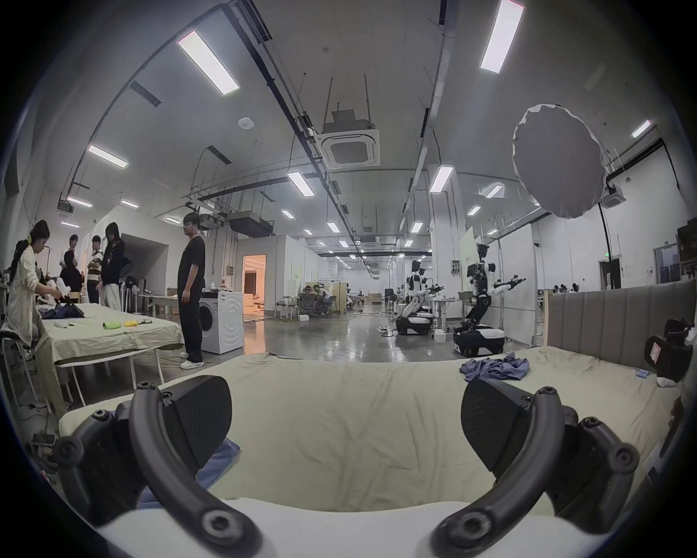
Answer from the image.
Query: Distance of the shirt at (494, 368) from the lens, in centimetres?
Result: about 69.4 centimetres
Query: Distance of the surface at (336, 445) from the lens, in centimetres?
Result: about 38.4 centimetres
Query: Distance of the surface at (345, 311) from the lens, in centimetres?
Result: about 767.1 centimetres
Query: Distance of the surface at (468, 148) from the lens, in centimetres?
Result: about 473.7 centimetres
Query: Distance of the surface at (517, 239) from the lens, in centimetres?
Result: about 245.1 centimetres
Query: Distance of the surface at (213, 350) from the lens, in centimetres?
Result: about 226.4 centimetres
